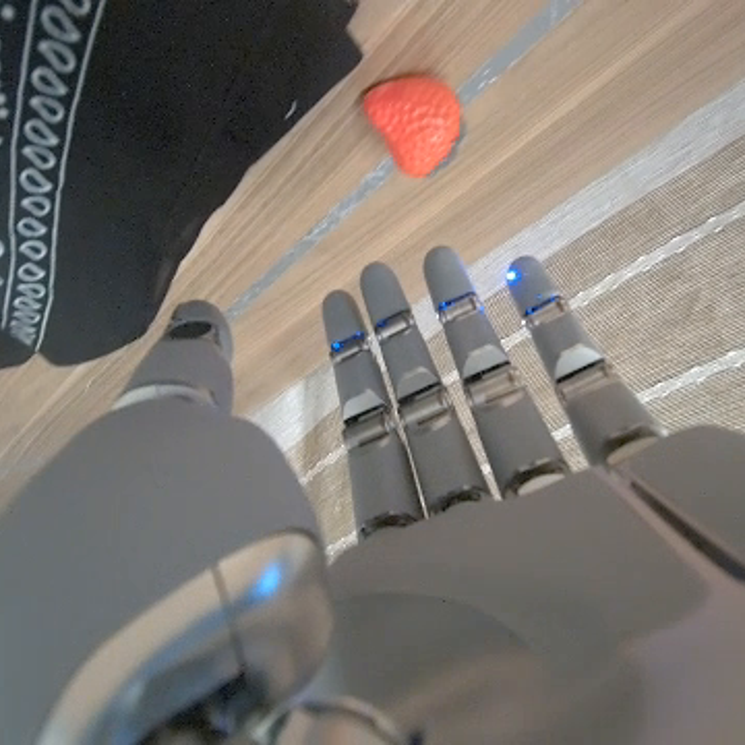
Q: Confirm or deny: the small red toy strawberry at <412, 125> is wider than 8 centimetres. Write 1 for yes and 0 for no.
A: 0
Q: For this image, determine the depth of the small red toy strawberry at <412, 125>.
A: That's 8.9 inches.
